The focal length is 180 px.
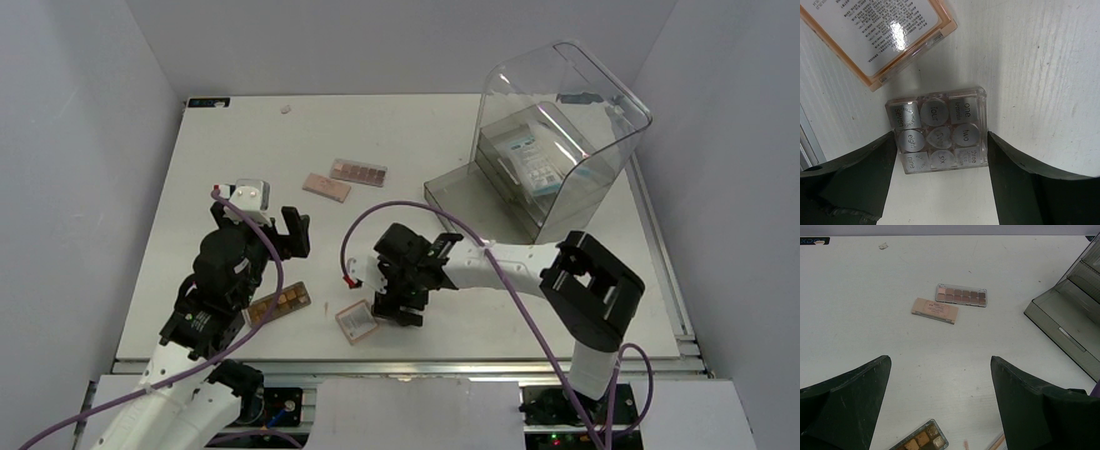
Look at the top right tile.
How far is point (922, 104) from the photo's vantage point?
12.8 cm

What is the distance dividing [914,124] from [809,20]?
0.283ft

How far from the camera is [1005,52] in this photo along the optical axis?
0.401ft

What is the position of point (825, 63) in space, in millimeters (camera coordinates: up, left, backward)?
(36, 85, -124)

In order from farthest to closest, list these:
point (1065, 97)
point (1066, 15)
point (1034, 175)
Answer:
point (1065, 97), point (1066, 15), point (1034, 175)

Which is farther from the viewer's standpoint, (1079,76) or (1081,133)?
(1081,133)

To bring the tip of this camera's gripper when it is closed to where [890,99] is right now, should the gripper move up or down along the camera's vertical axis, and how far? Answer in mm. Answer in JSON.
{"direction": "up", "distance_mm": 29}

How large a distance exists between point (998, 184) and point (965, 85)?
0.069 m

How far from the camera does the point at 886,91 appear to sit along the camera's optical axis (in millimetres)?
134

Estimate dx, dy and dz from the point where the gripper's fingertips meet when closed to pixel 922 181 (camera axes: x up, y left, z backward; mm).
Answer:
(-45, 20, -22)

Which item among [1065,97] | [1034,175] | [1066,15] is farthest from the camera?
[1065,97]

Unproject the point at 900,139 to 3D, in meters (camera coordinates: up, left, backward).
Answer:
(-0.018, 0.038, -0.140)

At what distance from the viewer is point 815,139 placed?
5.99 inches

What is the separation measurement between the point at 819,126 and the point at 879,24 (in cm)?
9.7

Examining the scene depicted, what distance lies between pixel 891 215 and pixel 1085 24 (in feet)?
0.765

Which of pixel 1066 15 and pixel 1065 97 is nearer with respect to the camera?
pixel 1066 15

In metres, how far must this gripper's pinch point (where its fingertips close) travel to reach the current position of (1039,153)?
0.086

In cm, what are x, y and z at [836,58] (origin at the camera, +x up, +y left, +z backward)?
(3.8, 7.7, -12.3)

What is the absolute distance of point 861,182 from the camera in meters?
0.086

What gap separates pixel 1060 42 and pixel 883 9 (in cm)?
11.2

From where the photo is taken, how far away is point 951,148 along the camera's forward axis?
0.143 m

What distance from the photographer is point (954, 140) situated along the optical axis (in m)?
0.140

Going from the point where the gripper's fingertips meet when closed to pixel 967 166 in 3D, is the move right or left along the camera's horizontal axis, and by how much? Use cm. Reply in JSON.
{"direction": "right", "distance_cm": 2.0}

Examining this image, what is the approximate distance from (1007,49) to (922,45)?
0.056 metres

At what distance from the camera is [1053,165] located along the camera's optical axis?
16.6 centimetres

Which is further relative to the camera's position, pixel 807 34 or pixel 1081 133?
pixel 1081 133

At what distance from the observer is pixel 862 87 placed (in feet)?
0.432
